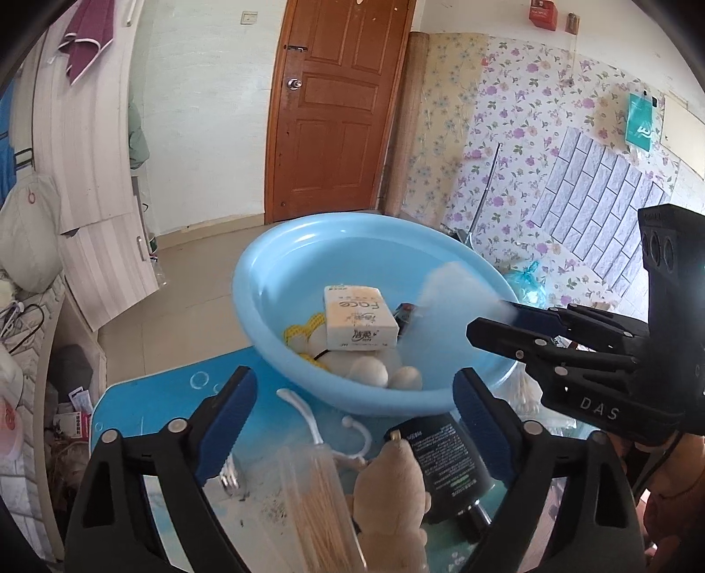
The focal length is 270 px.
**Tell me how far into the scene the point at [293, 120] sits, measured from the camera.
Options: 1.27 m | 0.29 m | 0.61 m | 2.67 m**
1.27 m

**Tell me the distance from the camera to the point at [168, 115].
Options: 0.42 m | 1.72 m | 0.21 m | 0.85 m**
0.85 m

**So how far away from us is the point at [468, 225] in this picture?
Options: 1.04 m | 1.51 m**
1.51 m

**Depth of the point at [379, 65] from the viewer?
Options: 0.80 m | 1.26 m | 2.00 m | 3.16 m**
1.26 m

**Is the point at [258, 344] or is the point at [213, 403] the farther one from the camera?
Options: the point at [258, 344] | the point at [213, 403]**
the point at [258, 344]

